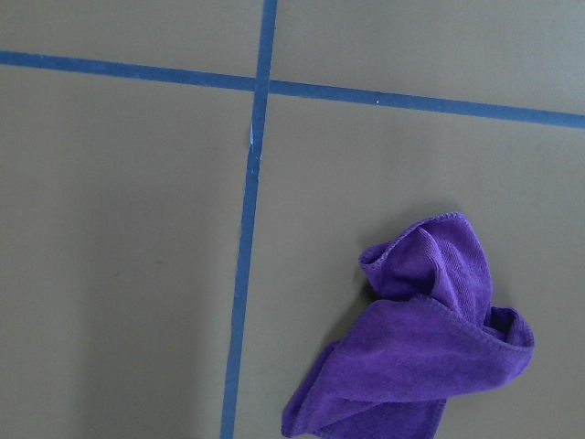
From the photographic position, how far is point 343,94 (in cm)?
31.8

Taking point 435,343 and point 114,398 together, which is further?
point 114,398

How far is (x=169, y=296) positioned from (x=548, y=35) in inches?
13.86

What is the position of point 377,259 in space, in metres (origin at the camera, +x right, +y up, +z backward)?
(0.058, -0.028, -0.291)

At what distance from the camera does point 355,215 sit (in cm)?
32.3

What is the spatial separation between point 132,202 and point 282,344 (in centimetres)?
15.6

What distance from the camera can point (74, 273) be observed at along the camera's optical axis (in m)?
0.315

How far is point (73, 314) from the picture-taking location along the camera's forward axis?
0.317m

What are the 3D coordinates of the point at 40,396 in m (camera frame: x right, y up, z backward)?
(-0.191, -0.135, -0.318)

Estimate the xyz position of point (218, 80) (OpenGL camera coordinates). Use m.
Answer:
(-0.055, 0.102, -0.314)

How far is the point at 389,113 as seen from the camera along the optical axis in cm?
32.0

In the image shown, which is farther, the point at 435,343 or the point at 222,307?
the point at 222,307

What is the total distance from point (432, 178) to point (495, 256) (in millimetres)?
79

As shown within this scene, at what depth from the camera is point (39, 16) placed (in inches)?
12.07

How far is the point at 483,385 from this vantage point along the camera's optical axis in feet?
0.912

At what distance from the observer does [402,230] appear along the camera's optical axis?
32.5 cm

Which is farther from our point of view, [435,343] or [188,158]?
[188,158]

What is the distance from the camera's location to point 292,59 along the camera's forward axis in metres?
0.315

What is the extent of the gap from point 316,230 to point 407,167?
84mm

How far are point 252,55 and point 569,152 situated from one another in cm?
25.5

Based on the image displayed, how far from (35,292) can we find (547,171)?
1.314 feet
